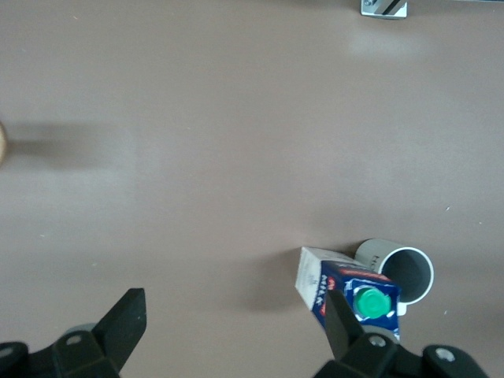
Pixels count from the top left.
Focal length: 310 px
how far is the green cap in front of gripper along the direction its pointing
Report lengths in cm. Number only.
15.2
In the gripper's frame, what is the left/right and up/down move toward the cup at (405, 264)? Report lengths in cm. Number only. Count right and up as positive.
(25.6, -8.4)
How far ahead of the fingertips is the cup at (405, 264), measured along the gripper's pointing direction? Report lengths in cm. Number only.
32.7
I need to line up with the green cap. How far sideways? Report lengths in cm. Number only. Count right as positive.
13.6
